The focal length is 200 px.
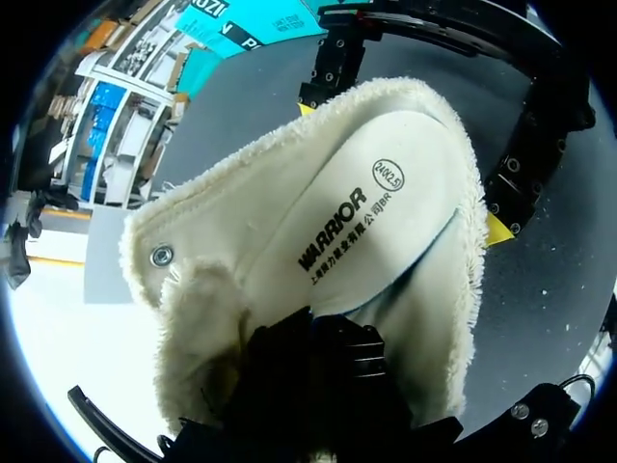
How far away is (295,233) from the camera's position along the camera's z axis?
3.81 inches

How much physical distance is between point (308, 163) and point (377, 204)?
0.115 ft

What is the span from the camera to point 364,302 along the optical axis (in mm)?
89

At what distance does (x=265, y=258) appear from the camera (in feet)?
0.33

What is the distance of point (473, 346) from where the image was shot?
0.245ft

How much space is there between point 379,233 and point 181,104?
1.92 metres

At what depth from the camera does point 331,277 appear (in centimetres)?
9.6

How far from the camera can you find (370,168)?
0.274 feet

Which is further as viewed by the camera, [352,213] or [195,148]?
[195,148]

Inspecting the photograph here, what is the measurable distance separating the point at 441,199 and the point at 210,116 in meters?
0.31

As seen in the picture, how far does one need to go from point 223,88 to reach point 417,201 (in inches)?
13.08

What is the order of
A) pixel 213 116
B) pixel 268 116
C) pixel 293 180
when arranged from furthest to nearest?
pixel 213 116, pixel 268 116, pixel 293 180

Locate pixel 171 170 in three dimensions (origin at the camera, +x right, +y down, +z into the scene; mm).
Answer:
(-261, -123, 290)

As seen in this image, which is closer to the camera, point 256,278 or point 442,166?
point 442,166

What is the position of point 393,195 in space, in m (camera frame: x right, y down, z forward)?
(0.034, -0.018, 0.081)

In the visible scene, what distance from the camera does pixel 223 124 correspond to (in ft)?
0.69

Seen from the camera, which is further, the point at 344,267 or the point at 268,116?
the point at 268,116

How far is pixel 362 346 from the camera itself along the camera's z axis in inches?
2.75

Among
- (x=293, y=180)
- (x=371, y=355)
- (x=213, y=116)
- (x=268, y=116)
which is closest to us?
(x=371, y=355)

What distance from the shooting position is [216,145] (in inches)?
8.26

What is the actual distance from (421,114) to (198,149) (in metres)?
0.28

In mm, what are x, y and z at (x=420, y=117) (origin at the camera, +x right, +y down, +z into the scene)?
(49, -55, 72)

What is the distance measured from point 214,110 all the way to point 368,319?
0.32m
